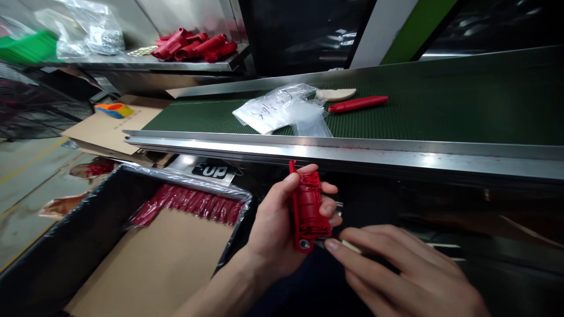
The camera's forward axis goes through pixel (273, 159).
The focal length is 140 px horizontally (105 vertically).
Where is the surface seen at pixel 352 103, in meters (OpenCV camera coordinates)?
(0.184, -0.172, 0.325)

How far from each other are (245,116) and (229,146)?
0.13 meters

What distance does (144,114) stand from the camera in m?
0.77

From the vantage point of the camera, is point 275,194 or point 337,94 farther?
point 337,94

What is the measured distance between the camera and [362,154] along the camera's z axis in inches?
10.48

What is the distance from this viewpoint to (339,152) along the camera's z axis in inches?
11.04

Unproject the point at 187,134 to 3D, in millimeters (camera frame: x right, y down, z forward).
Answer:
(-272, -106, 440)

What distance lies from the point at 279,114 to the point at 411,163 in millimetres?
312

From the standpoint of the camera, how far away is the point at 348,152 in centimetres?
27.5

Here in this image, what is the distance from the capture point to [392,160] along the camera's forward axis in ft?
0.81

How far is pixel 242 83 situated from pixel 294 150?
0.45 metres

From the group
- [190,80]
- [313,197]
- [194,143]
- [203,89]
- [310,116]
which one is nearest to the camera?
[313,197]

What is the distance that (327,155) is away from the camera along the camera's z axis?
0.28m

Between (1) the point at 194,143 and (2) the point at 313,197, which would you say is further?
(1) the point at 194,143

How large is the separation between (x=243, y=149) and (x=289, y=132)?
5.04 inches

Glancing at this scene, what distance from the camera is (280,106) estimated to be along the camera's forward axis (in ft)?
1.29

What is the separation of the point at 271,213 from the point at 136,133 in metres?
0.67

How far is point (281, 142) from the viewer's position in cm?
32.6

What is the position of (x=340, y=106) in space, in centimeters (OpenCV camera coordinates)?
(15.7, -16.6, 33.0)

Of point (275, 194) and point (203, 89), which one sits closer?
point (275, 194)

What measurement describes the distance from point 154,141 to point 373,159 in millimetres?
627

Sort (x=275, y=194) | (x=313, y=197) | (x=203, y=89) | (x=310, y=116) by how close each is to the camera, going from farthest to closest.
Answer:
(x=203, y=89), (x=310, y=116), (x=313, y=197), (x=275, y=194)

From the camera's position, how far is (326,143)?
292mm
